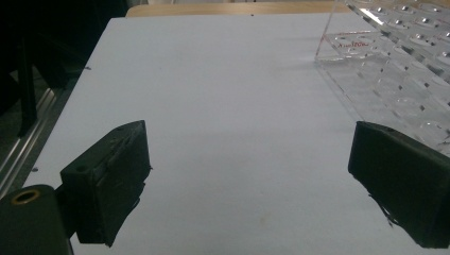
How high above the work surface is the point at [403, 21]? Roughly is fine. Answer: 7 cm
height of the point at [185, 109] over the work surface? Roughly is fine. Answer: 0 cm
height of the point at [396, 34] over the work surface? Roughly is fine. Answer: 7 cm
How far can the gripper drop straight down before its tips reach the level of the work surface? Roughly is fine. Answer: 6 cm
